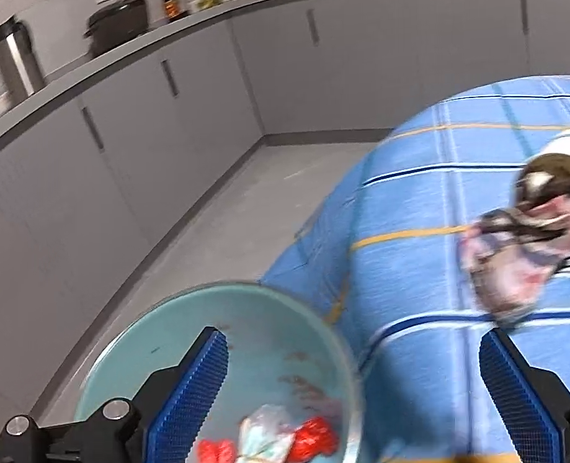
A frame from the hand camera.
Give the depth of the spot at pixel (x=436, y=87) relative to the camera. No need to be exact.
135 cm.
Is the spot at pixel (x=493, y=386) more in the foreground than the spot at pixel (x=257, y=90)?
Yep.
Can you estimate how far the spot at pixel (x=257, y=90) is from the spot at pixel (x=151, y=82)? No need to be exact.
62 cm.
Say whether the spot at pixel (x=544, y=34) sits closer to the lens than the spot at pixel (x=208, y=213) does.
Yep.
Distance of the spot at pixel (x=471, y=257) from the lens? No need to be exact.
21 cm.
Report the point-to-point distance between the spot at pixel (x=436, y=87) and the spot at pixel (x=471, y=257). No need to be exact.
137 cm.
